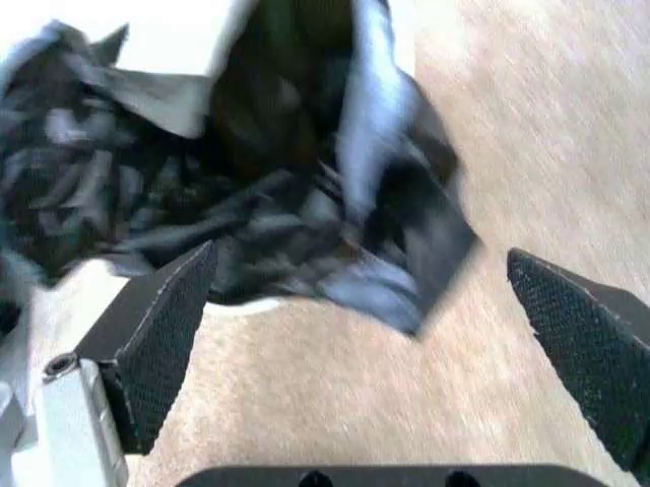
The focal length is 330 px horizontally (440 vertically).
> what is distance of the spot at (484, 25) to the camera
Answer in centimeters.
Its depth is about 46.7 cm.
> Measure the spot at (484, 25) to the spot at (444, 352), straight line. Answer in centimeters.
The distance is about 35.1 cm.
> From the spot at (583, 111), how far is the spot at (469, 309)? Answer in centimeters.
roughly 23.5 cm
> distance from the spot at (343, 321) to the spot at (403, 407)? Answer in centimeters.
Roughly 11.8 cm.
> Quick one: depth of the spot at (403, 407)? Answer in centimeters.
It's about 43.6 cm away.
